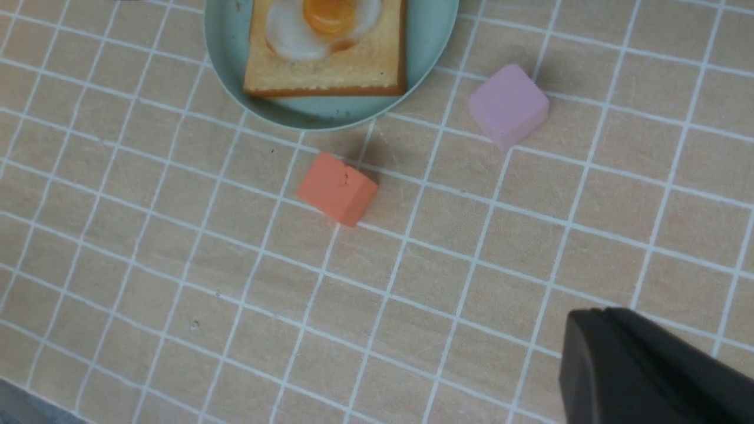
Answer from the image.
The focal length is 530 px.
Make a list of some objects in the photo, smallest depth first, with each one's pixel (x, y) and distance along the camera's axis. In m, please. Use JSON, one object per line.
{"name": "purple cube", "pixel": [509, 106], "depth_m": 0.321}
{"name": "orange cube", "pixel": [337, 189], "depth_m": 0.338}
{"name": "bread slice", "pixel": [374, 66], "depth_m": 0.360}
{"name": "teal plate", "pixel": [430, 23], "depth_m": 0.369}

